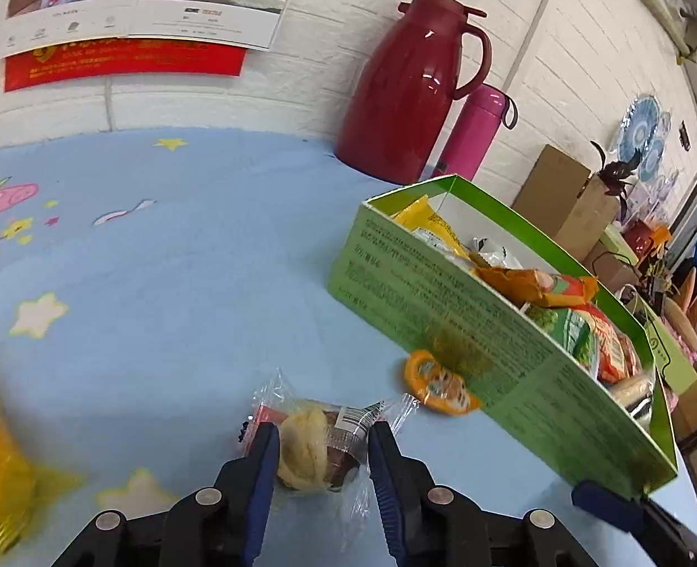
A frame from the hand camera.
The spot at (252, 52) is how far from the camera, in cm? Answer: 39.5
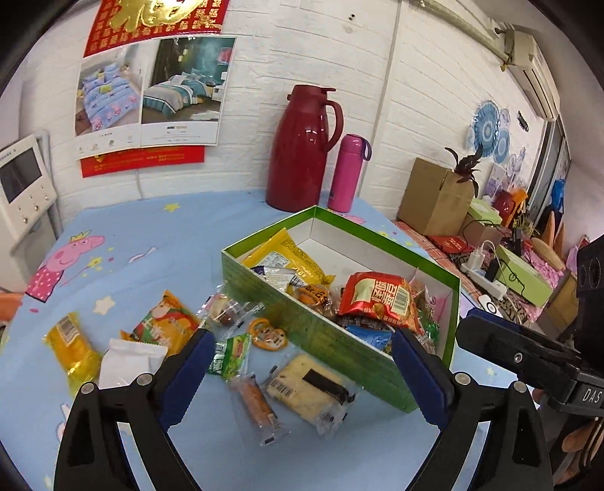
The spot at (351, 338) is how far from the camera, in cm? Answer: 19.6
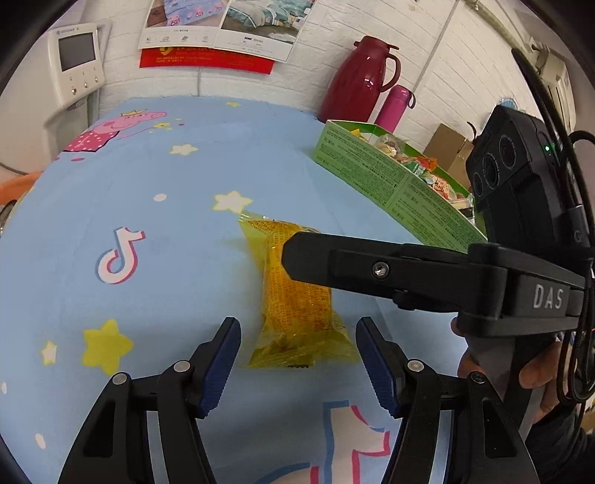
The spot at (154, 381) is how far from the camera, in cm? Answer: 6.7
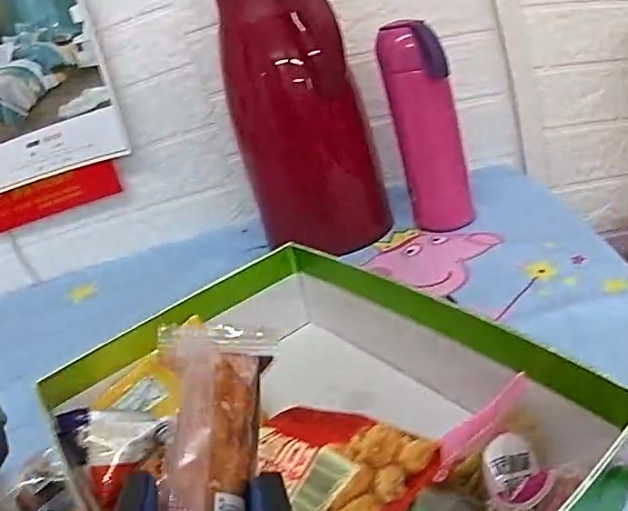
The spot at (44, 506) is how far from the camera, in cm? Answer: 27.4
